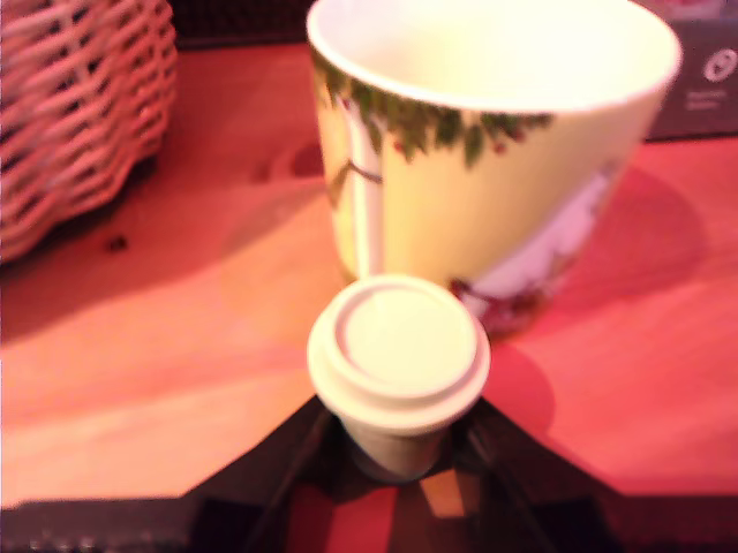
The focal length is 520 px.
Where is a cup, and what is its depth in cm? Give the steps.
Position in the image: (398, 354)
Edges: (317, 321), (459, 417)
Apparent size = √((459 - 317)² + (417 - 321)²) = 171 px
Real size ≈ 3.4 cm
Distance from the camera = focal length × real size / apparent size = 520 × 3.4 / 171 = 10.3 cm
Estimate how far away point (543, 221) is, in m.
0.11
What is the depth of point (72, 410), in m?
0.14
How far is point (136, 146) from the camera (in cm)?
18.5
